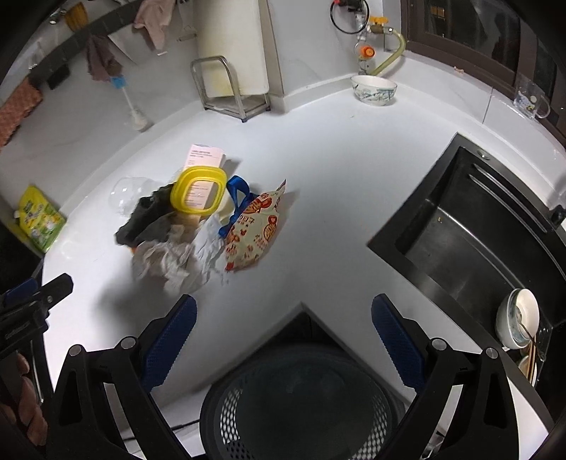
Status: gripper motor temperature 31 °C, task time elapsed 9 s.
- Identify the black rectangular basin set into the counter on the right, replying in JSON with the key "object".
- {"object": "sink"}
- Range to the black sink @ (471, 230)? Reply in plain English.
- The depth is 16.4 inches.
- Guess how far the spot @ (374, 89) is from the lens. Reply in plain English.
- The depth is 14.6 inches.
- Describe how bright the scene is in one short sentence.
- The scene is brightly lit, with light reflecting off the white countertop.
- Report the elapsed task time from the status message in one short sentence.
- The elapsed task time is 9 s.
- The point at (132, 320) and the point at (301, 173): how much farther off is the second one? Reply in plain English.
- The gap is 3.7 inches.
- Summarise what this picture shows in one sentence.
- A two-fingered black gripper faces a white kitchen counter with a pile of assorted items, including crumpled cloth or wrappers and a yellow-rimmed object, beside a black sink.
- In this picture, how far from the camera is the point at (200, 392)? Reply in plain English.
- Estimated at 6.7 inches.
